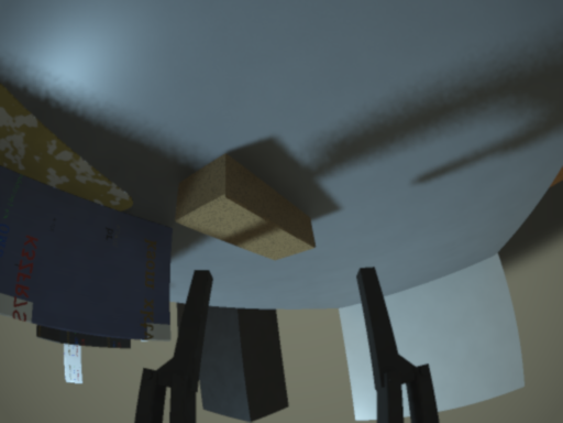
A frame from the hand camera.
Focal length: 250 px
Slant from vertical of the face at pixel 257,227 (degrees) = 90
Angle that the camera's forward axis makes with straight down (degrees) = 62
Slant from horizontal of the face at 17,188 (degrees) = 90
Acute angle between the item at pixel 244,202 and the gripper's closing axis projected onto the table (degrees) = 59
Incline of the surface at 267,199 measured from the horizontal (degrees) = 90
